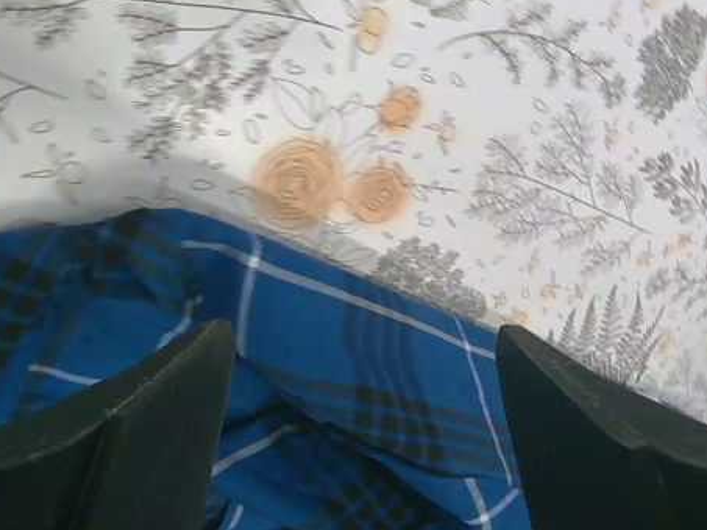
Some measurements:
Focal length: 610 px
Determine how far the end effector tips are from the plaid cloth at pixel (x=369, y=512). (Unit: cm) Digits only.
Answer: 13.3
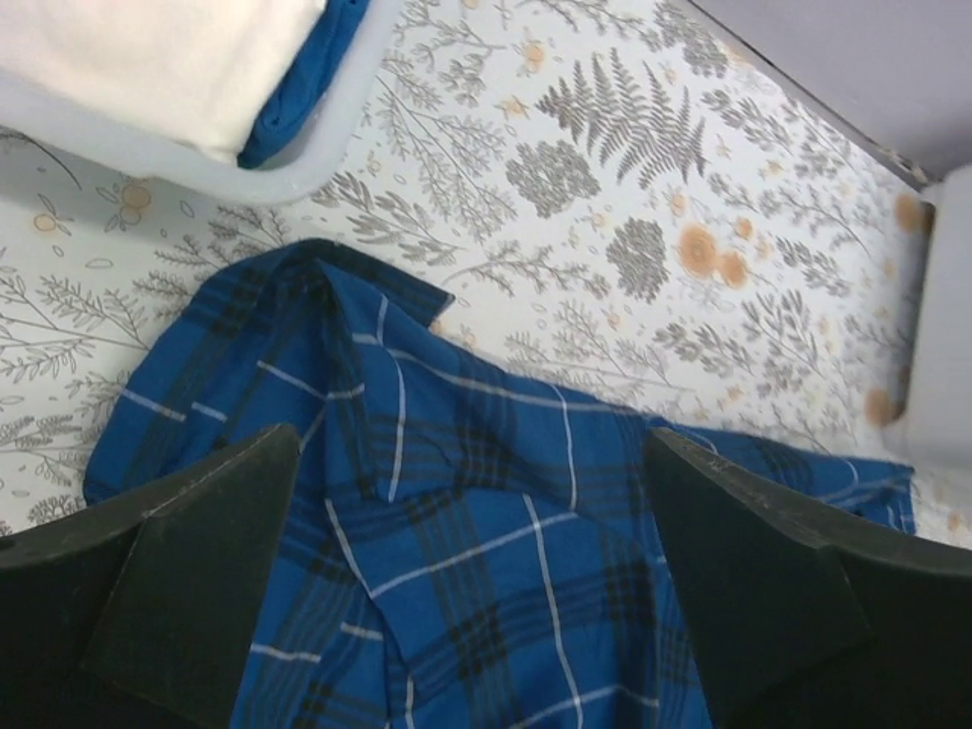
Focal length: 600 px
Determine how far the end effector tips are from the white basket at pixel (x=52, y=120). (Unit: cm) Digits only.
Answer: 18.3
